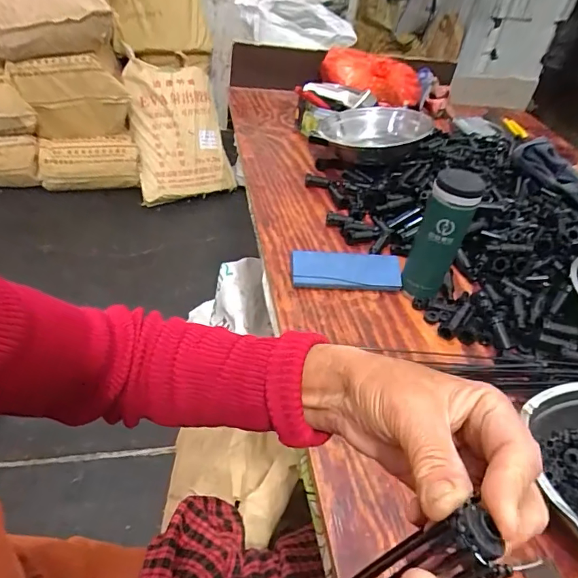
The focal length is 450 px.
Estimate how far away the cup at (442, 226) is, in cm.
60.8
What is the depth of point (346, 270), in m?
0.65
